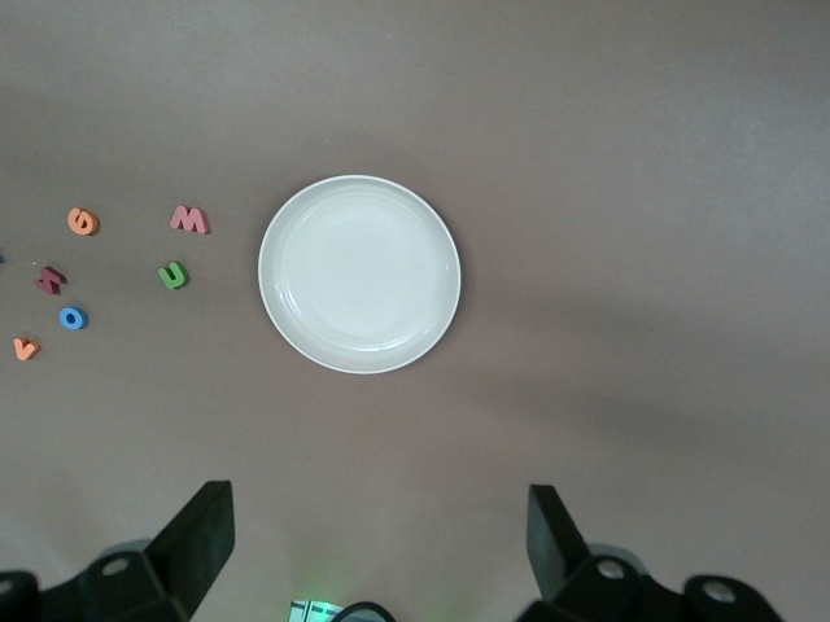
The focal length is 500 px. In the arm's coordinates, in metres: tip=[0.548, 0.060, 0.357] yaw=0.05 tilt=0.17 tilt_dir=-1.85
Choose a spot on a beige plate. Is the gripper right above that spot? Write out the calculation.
Beige plate: pixel (361, 275)
Spot straight below the gripper: (423, 275)
Gap right in the image ≈ -0.063 m
Gap up in the image ≈ -0.001 m
Image right, in the arm's axes = (cos(yaw), sin(yaw)) = (cos(0.05), sin(0.05)) = (0.999, 0.050)
Image up, in the arm's axes = (-sin(yaw), cos(yaw)) = (-0.050, 0.999)
Move = gap right × image right + gap up × image up = -0.063 × (0.999, 0.050) + (-0.001) × (-0.050, 0.999) = (-0.063, -0.004) m
Target = tip + move = (0.548, 0.060) + (-0.063, -0.004) = (0.485, 0.056) m
Distance to move = √((-0.063)² + (-0.004)²) = 0.063 m
Lined up (within 0.02 m)? 0.063 ≥ 0.02, so no
